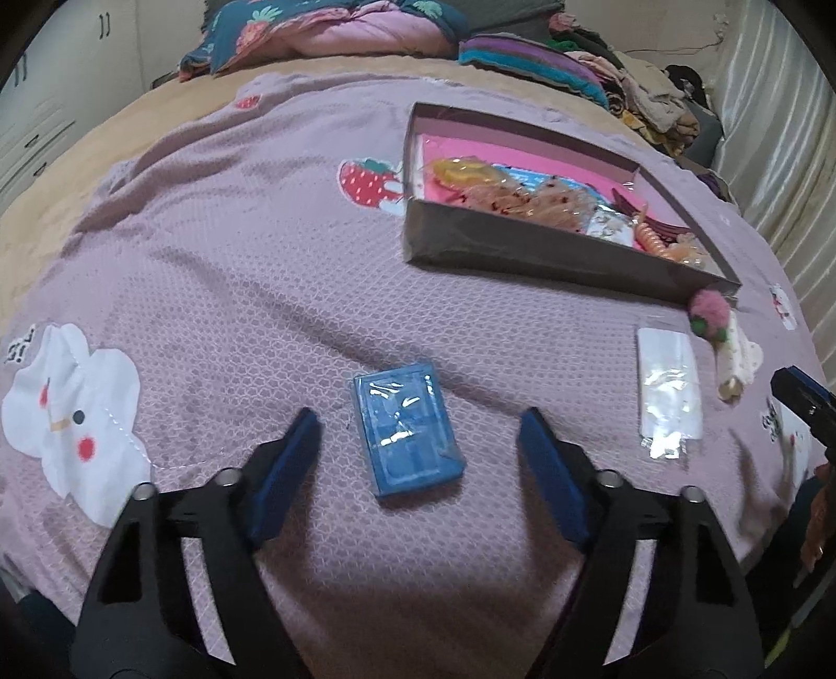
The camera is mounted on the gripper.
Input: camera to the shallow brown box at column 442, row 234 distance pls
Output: 6.3 inches
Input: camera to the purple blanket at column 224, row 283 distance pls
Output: 5.9 inches
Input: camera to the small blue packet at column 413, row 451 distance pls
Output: 3.8 inches
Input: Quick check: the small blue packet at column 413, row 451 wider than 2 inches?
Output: No
